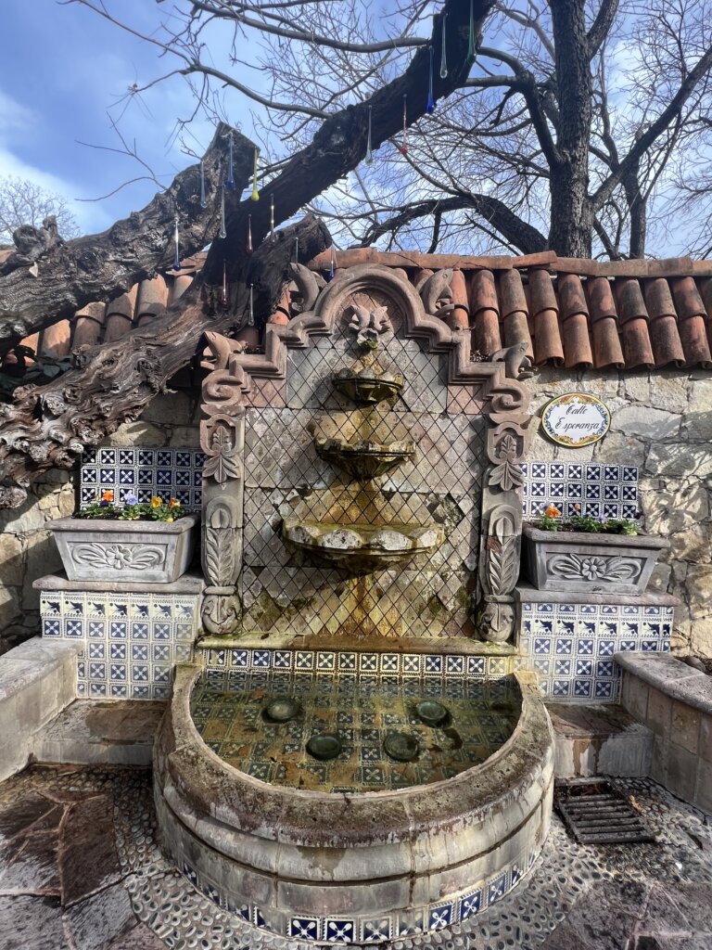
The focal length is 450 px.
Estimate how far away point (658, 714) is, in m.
2.873
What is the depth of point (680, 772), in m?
2.720
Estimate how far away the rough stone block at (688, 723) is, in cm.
269.5
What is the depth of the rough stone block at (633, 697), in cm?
310.1
